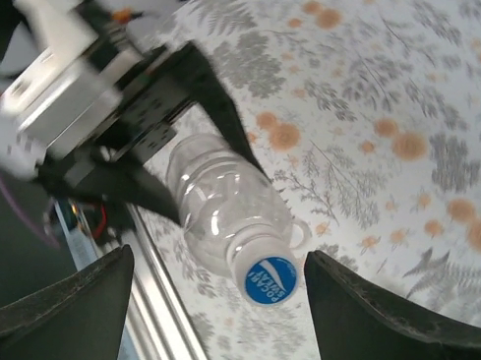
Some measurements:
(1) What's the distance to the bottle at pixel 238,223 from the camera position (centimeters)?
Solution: 20 centimetres
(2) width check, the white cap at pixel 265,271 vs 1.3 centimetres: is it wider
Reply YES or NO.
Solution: YES
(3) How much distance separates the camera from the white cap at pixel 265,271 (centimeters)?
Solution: 17 centimetres
